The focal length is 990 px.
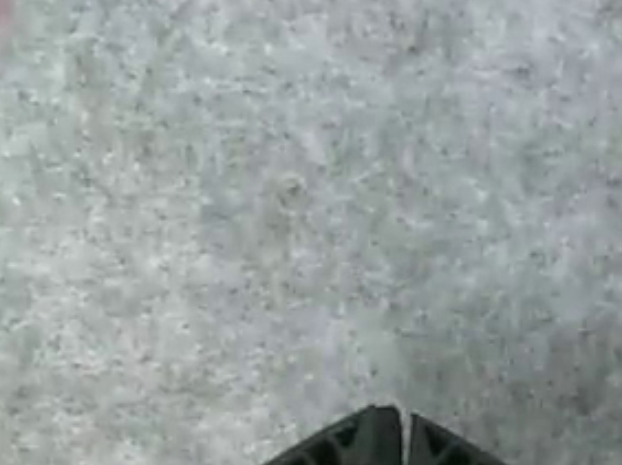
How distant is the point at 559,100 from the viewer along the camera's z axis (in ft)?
0.46

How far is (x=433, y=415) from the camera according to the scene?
0.14 m

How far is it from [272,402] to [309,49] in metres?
0.05

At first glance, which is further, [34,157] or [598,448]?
[34,157]

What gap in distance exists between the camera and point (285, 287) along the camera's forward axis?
0.14m

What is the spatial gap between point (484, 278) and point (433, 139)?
21 mm

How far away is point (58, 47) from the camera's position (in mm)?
156

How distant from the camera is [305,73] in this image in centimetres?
14.7

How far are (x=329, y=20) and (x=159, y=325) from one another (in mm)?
50

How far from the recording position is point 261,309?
0.469 ft

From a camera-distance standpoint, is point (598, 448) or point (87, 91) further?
point (87, 91)

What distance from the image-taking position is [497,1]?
14.3 centimetres

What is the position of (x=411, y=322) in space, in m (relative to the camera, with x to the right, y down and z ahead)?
(0.014, 0.013, 0.138)

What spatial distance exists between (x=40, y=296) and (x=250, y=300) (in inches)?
1.20

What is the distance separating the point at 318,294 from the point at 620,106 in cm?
5.1

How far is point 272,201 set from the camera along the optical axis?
0.14 metres

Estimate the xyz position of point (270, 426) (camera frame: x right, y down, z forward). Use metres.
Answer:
(-0.006, 0.027, 0.140)

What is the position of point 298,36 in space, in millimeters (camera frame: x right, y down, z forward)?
(-2, -29, 148)

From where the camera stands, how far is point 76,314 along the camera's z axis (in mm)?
149

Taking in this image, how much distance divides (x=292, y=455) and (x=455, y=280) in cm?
3.6
